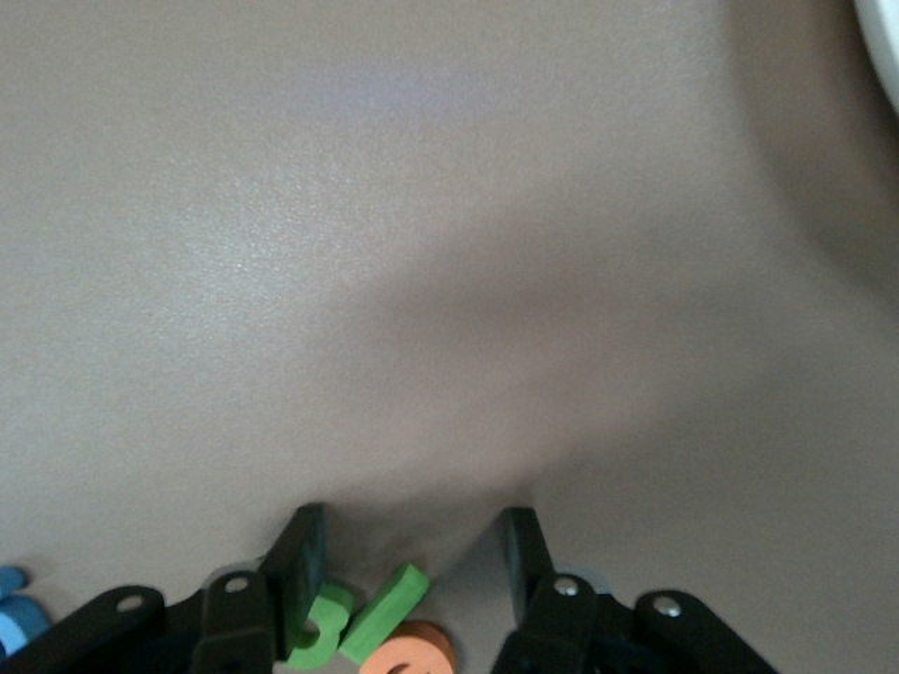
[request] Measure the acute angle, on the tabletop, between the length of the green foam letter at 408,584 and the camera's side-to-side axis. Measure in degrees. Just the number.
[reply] 50
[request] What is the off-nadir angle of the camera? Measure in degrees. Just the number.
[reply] 7
